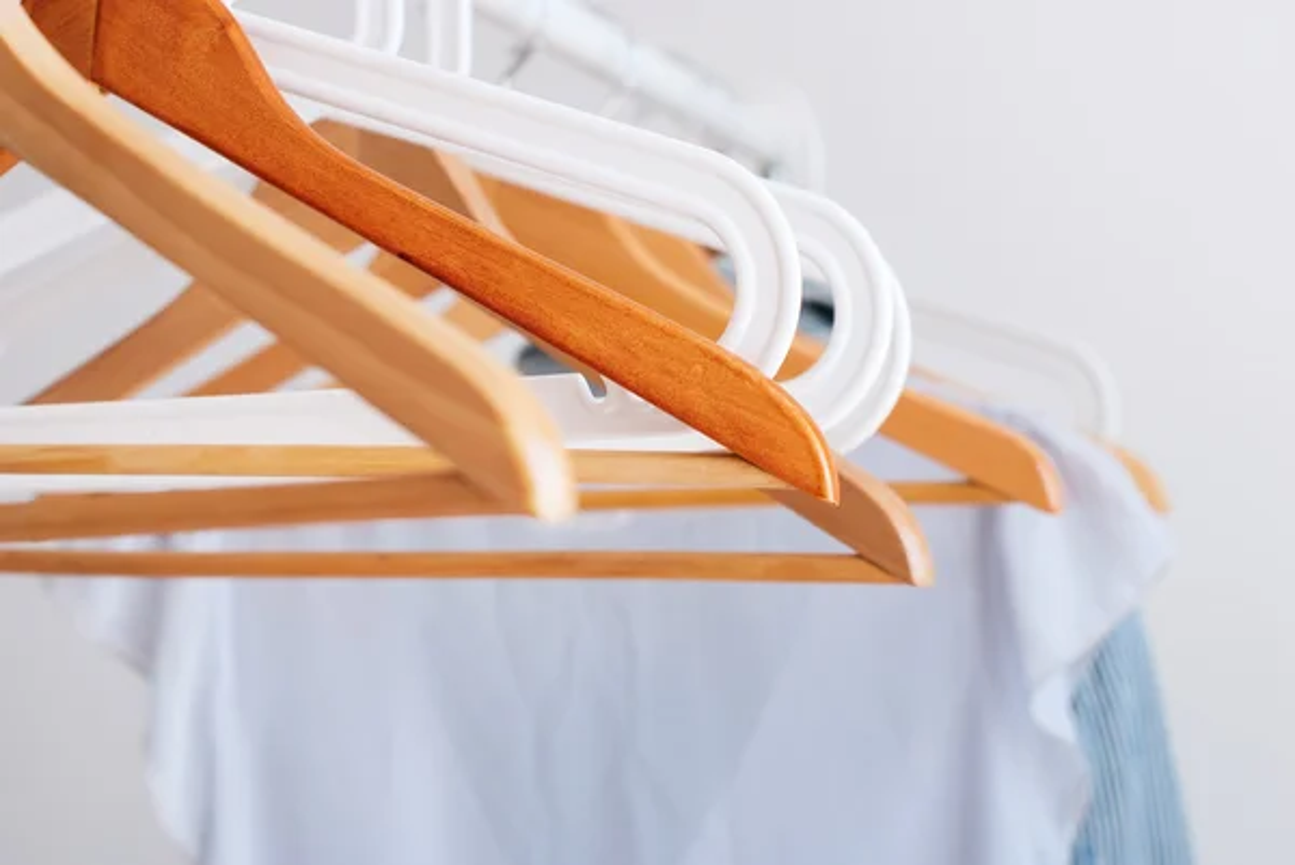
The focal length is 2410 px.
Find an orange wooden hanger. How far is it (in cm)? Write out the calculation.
Location: (221, 320)
Opposite edges: (31, 402), (471, 190)
Apparent span = sqrt((471 - 31)^2 + (402 - 190)^2) = 488 px
Real span: about 16.5 cm
Distance = focal length * real span / apparent span = 2410 * 16.5 / 488 = 81.5 cm
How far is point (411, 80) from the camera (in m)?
0.631
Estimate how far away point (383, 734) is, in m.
0.930
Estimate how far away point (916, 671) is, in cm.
89.4
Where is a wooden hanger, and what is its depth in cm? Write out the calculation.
Location: (706, 316)
Opposite edges: (486, 186), (1060, 497)
Apparent span = sqrt((1060 - 486)^2 + (497 - 186)^2) = 653 px
Real span: about 21.0 cm
Distance = focal length * real span / apparent span = 2410 * 21.0 / 653 = 77.5 cm
